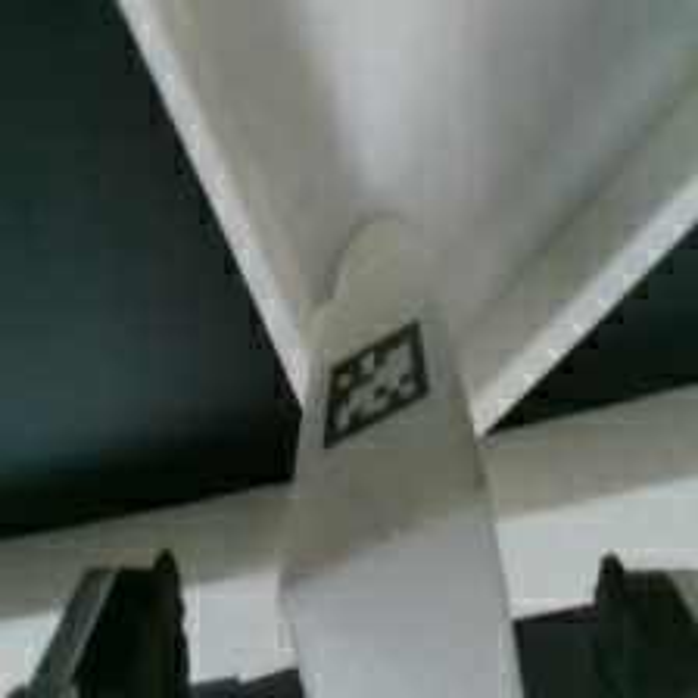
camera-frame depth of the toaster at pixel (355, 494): no toaster in view
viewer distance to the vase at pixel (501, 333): not visible
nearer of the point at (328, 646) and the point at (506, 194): the point at (328, 646)
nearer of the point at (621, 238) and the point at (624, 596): the point at (624, 596)
